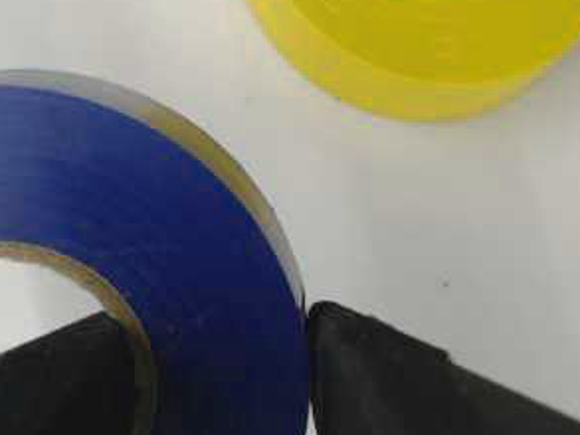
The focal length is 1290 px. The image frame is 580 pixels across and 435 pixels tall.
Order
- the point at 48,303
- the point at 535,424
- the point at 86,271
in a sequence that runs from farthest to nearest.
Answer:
the point at 48,303
the point at 86,271
the point at 535,424

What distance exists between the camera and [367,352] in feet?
0.424

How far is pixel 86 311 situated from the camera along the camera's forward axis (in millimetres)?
241

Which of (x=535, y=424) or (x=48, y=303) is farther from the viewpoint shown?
(x=48, y=303)

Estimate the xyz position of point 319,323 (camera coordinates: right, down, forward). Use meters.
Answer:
(0.003, 0.012, 0.147)

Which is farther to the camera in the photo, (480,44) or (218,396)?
(480,44)

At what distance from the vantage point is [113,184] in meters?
0.134

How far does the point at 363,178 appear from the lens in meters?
0.257

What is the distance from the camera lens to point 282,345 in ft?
0.461

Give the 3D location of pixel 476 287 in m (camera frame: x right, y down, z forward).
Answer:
(0.036, 0.014, 0.253)

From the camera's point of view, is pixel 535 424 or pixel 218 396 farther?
pixel 218 396

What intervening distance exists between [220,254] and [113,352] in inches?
0.62

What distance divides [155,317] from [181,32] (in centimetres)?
12.9

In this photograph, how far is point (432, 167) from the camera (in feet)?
0.852

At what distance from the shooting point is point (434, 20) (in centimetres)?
24.5

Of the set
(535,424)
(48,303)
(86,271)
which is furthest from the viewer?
(48,303)

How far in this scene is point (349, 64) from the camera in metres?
0.245

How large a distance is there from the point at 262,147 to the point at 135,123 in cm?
12.2

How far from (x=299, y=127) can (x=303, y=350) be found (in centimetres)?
12.1

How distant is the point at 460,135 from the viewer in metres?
0.263

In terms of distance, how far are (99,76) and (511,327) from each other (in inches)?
3.70

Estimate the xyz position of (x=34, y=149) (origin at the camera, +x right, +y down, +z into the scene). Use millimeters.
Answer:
(-26, -7, 133)
